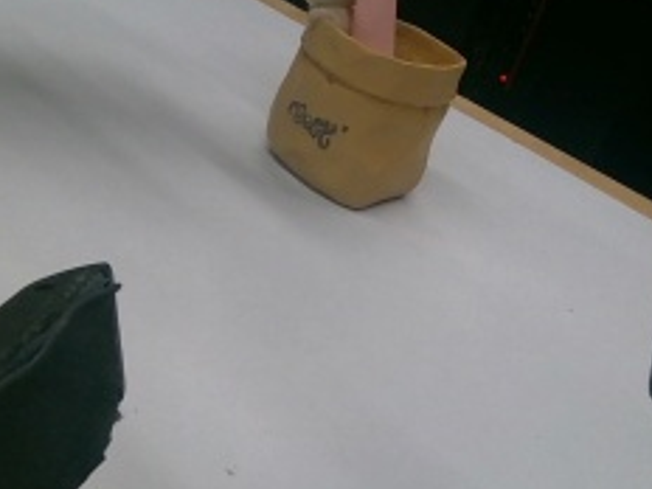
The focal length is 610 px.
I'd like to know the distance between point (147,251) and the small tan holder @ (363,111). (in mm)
113 mm
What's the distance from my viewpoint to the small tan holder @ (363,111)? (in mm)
274 mm
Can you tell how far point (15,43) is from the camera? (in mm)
356 mm
